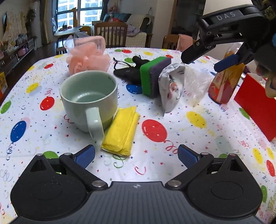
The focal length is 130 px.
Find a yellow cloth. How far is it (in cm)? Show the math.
Location: (121, 131)
Opposite edges: (109, 126), (135, 132)
Span in pixels = √((135 − 109)² + (132 − 126)²) = 27 px
Physical span ≈ 4.1 cm
Depth = focal length × physical span ÷ span in pixels = 130 × 4.1 ÷ 27 = 19.7 cm
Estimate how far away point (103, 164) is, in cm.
17.3
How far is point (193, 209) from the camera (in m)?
0.040
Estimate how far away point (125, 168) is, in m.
0.173
